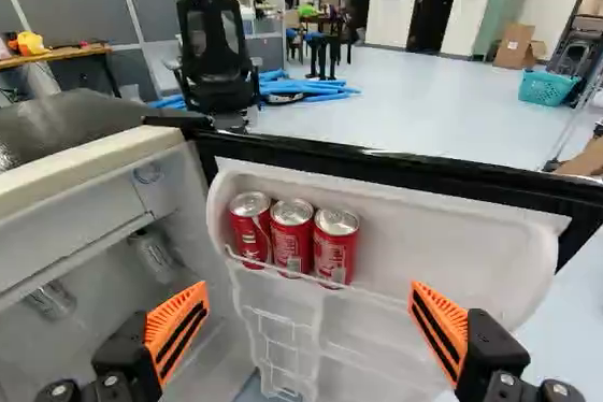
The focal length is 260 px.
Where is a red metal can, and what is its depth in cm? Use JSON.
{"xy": [291, 215], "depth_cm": 31.3}
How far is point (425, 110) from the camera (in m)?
2.91
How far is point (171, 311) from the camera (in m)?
0.14
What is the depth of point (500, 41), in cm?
491.2
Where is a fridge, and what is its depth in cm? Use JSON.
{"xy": [108, 175], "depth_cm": 29.4}
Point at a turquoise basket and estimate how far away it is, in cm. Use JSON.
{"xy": [543, 87], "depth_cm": 291.9}
